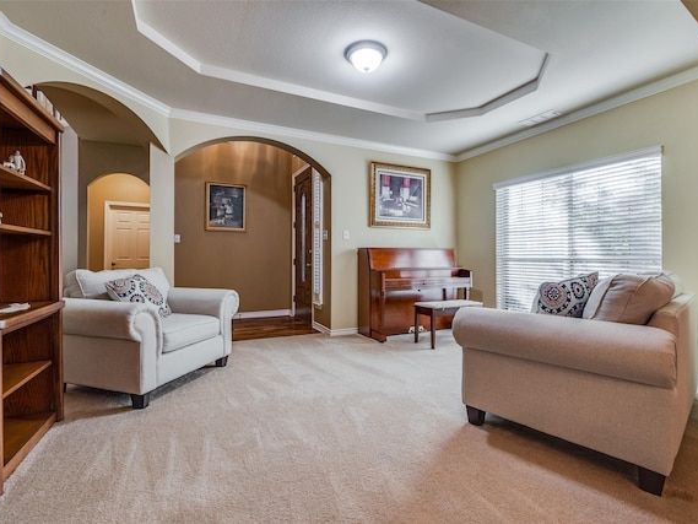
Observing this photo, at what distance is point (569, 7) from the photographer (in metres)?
2.06

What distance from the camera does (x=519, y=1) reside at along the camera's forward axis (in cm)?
196

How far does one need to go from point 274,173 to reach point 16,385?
185 inches

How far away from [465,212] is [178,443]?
14.3 ft

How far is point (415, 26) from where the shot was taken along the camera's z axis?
90.5 inches

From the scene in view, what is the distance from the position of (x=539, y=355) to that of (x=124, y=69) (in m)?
3.36

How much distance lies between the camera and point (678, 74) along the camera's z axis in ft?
9.35

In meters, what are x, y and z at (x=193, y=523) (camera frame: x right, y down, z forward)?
(-0.54, 0.91, 1.24)

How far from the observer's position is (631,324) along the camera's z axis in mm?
1539

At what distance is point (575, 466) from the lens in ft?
5.27

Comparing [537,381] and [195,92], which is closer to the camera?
[537,381]

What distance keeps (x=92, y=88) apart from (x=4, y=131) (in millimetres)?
1068

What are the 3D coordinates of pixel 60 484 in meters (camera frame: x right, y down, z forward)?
(-1.18, 0.91, 1.44)

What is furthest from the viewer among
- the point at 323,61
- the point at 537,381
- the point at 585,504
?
the point at 323,61

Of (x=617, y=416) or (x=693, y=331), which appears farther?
(x=693, y=331)

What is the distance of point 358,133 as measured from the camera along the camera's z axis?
4151mm

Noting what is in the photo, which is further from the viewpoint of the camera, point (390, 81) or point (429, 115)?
point (429, 115)

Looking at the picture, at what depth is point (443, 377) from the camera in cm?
278

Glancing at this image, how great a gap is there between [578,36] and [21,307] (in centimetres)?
355

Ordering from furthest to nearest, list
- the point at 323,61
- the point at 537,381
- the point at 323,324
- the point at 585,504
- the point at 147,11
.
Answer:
1. the point at 323,324
2. the point at 323,61
3. the point at 147,11
4. the point at 537,381
5. the point at 585,504

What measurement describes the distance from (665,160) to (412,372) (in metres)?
2.68

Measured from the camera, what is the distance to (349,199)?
4380mm

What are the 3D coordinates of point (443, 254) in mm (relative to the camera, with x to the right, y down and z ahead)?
(1231, -96, 4708)
